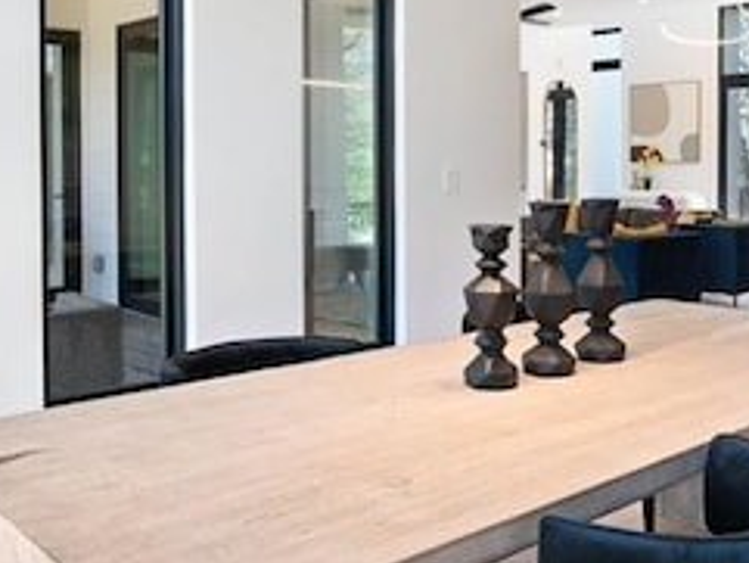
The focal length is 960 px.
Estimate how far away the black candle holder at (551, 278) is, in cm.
210.0
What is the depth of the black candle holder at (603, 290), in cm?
221.3
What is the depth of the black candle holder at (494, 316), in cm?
199.5
